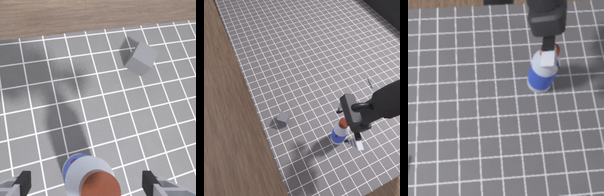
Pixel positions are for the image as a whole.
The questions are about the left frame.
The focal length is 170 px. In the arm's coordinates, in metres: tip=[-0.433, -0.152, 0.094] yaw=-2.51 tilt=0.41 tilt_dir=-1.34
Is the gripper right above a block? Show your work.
Block: pixel (141, 59)
Where the gripper would land: (84, 176)
Offset right in the image ≈ 0.104 m
Offset up in the image ≈ 0.158 m
Image right, in the arm's axes = (cos(yaw), sin(yaw)) = (cos(-2.51), sin(-2.51)) = (-0.807, -0.590)
Image up, in the arm's axes = (-sin(yaw), cos(yaw)) = (0.590, -0.807)
Move = offset right × image right + offset up × image up = 0.104 × (-0.807, -0.590) + 0.158 × (0.590, -0.807) = (0.009, -0.189) m
Goal = tip + move = (-0.433, -0.152) + (0.009, -0.189) = (-0.424, -0.341) m
Distance to move = √(0.009² + (-0.189)²) = 0.189 m
Lined up (within 0.02 m)? 0.189 ≥ 0.02, so no
